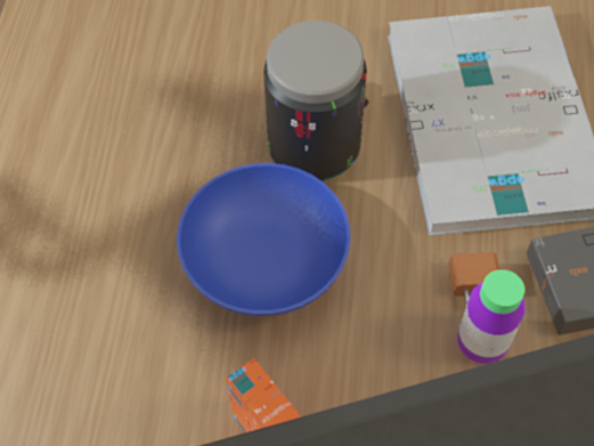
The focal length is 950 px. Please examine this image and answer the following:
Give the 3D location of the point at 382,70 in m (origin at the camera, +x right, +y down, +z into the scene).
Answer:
(0.085, -0.152, 0.951)

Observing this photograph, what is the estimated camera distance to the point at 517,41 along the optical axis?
0.940m

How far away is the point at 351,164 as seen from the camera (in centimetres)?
88.3

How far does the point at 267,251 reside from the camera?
841 mm

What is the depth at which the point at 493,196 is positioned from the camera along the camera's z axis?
84.9 cm

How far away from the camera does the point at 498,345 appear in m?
0.757

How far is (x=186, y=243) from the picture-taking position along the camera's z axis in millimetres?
818

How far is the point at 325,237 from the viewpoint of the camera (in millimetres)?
837

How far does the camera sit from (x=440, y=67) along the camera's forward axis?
92.5 centimetres

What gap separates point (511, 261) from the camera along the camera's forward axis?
2.750 feet

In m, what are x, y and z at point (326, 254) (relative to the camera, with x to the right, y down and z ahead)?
(0.026, 0.028, 0.828)

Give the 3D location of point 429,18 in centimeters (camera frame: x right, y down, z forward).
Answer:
(13.2, -20.4, 95.7)
